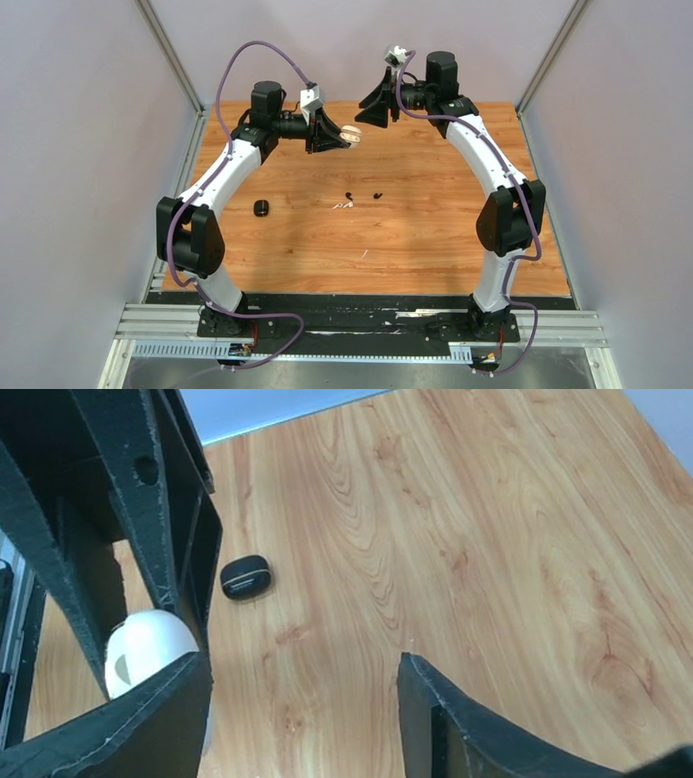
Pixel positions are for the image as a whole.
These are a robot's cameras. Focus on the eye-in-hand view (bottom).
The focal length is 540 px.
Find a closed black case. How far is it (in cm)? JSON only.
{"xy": [244, 575], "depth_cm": 55.5}
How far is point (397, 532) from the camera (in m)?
0.571
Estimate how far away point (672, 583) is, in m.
0.471
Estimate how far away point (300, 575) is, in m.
0.567
